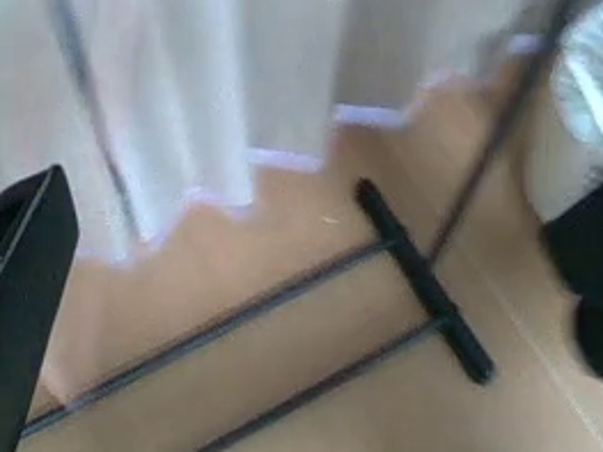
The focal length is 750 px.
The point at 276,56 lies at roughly 1067 mm from the camera.
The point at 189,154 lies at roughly 1147 mm from the camera.
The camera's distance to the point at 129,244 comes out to 1224 mm.
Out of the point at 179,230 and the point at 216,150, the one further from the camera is the point at 179,230.
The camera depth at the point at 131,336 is 1233 mm.
